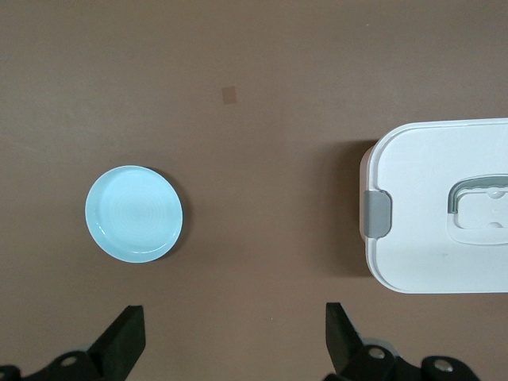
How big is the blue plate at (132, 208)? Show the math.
Physical size ≈ 18.4 cm
Opposite edges: (133, 166), (133, 262)
Apparent size = 262 − 166 = 96 px
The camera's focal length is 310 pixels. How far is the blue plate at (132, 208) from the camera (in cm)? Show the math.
Distance from the camera = focal length × physical size / apparent size = 310 × 18.4 / 96 = 59.4 cm
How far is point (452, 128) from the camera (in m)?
0.39
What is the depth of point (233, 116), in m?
0.55
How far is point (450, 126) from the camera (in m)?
0.39
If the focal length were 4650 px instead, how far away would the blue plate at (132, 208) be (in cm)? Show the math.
Distance from the camera = focal length × physical size / apparent size = 4650 × 18.4 / 96 = 891.2 cm
